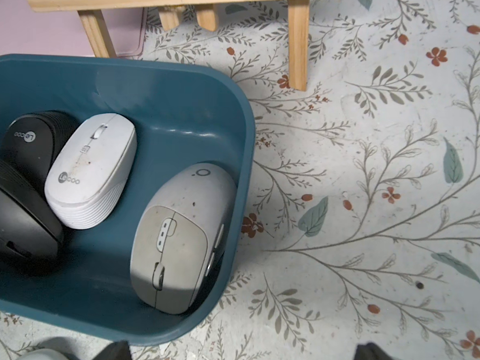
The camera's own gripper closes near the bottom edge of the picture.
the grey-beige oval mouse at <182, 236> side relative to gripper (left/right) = left
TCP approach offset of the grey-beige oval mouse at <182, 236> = 8.8 cm
